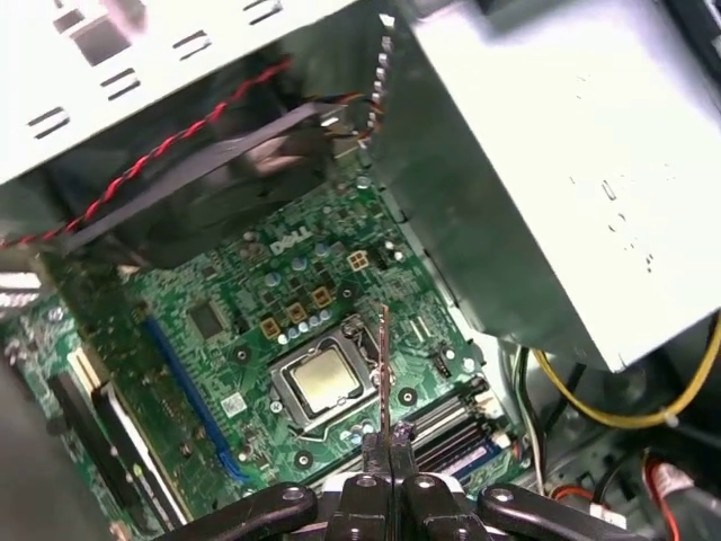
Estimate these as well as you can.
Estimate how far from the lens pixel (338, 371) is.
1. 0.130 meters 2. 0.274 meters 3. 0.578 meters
2

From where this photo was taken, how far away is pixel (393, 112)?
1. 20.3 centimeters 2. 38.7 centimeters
1

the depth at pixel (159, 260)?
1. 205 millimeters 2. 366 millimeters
1

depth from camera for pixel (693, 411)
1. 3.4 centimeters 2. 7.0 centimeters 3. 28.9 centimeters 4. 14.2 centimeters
3

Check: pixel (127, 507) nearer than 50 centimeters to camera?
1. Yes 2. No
1

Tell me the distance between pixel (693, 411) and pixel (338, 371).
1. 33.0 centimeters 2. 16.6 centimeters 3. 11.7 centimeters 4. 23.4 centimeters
4

